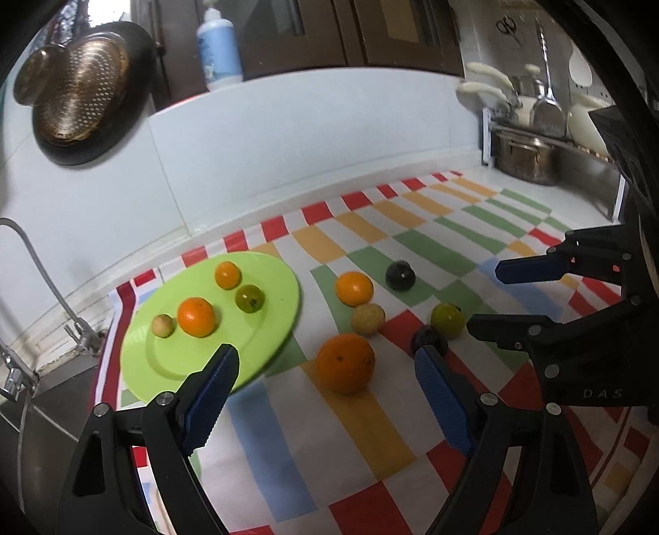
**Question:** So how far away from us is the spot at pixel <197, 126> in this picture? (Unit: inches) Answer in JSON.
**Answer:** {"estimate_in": 10.9}

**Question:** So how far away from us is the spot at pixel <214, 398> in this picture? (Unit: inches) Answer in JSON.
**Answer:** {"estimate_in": 3.2}

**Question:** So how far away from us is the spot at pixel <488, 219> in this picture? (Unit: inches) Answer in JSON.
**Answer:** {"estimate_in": 12.5}

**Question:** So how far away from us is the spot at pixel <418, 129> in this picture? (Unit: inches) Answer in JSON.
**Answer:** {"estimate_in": 17.0}

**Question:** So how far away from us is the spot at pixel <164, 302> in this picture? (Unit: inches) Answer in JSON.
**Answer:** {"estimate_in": 10.8}

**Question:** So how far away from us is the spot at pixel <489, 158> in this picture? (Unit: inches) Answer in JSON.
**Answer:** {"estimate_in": 20.3}

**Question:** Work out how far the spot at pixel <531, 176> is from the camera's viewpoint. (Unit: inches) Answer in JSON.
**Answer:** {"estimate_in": 16.4}

